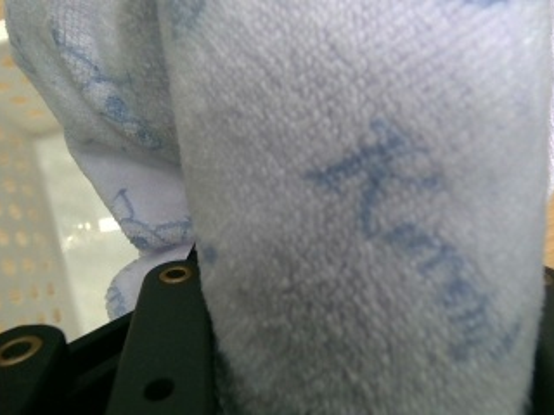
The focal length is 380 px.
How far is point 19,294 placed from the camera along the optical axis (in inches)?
7.47

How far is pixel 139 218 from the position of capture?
0.12m

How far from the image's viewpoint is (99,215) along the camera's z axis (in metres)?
0.24

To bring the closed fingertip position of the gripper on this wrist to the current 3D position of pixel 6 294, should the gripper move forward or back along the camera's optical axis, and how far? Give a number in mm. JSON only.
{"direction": "forward", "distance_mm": 67}

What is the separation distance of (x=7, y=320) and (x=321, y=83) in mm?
194

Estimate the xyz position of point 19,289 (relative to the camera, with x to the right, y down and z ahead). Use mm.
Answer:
(-127, 41, 191)

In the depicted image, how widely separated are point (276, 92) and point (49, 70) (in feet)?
0.25

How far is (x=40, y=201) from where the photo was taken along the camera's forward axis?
0.23 m

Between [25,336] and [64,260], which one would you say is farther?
[64,260]

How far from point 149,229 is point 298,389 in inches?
2.92

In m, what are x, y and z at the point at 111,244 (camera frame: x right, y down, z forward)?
(-0.105, 0.024, 0.243)

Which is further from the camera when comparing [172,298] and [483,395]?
[172,298]

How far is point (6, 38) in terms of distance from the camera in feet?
0.57

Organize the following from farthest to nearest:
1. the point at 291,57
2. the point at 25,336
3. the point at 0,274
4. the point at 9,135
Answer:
1. the point at 9,135
2. the point at 0,274
3. the point at 25,336
4. the point at 291,57

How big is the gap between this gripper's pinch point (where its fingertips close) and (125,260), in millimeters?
171

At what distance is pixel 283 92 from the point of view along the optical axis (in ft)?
0.17

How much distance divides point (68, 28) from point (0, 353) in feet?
0.25

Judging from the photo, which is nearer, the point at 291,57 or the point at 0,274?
the point at 291,57

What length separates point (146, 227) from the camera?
4.57 inches

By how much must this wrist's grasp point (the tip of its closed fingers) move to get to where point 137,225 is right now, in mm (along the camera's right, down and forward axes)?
(-57, -2, 3)

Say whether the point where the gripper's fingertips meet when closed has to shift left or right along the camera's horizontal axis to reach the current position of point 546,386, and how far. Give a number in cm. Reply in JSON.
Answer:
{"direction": "right", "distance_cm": 2.7}

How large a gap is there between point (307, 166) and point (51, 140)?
9.81 inches

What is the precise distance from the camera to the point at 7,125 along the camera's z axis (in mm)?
220

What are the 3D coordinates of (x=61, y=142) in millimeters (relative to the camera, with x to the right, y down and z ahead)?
(-139, -42, 248)

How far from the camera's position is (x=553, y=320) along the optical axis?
6.6cm

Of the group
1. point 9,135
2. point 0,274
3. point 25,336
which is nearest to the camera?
point 25,336
